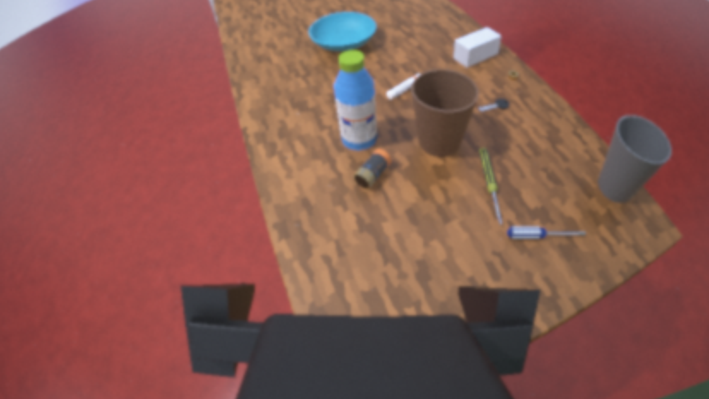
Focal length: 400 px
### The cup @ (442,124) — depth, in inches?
approx. 18.5 in

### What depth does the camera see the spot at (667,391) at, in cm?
approx. 99.1 cm

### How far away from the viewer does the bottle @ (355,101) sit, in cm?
approx. 48.0 cm

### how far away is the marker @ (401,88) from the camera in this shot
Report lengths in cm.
approx. 60.7 cm

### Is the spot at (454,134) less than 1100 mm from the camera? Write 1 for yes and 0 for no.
1

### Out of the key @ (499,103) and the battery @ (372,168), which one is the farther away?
the key

